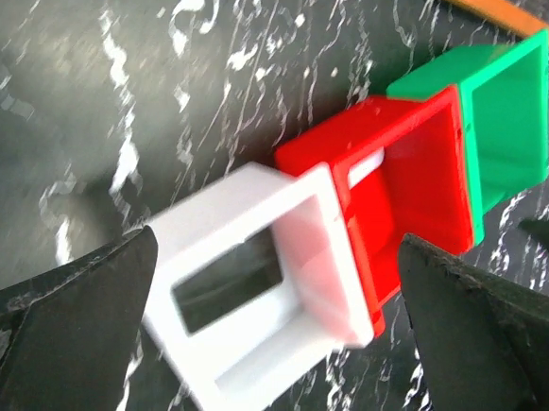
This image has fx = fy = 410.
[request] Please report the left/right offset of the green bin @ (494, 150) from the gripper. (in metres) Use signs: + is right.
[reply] +0.219
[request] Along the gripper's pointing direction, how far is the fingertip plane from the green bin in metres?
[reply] 0.210
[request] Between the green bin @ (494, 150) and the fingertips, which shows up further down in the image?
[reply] the fingertips
